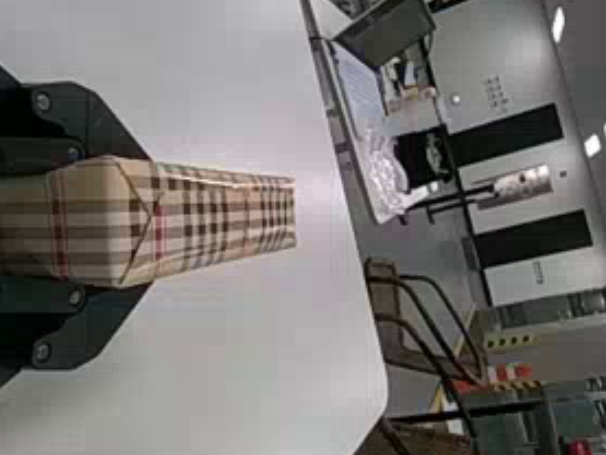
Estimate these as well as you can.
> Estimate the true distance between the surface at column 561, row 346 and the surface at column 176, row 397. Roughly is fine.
8.0 m.
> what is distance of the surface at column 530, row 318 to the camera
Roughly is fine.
9.2 m.
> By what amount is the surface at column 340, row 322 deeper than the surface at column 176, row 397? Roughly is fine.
0.2 m.
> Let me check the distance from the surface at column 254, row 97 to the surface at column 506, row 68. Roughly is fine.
9.8 m.
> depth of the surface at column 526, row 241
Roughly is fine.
9.1 m.
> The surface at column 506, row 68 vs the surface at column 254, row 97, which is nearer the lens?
The surface at column 254, row 97.
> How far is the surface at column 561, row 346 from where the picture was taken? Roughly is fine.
6.9 m.
